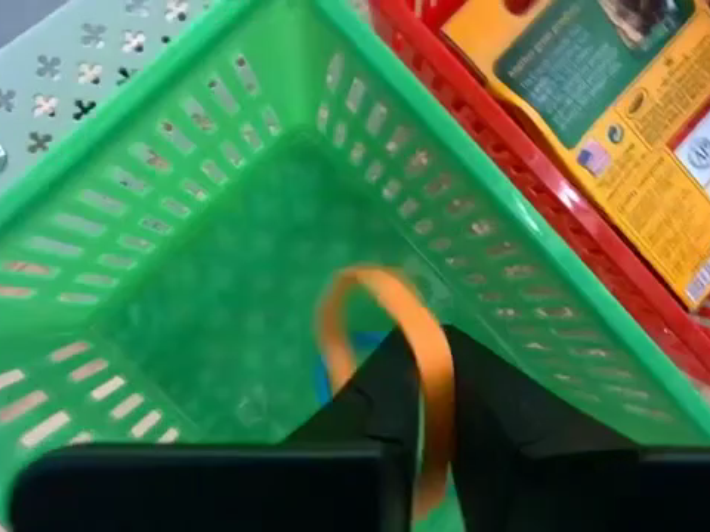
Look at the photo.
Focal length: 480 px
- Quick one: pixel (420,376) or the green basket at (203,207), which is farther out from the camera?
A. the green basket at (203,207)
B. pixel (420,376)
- A.
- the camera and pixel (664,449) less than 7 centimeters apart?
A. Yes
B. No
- A.
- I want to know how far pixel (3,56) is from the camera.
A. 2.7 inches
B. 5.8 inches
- B.
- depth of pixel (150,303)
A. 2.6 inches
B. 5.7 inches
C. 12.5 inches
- B.
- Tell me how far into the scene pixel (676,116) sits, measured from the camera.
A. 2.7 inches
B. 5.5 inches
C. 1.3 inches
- B.
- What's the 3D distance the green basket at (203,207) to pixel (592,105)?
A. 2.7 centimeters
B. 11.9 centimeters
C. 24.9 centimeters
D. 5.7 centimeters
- B.
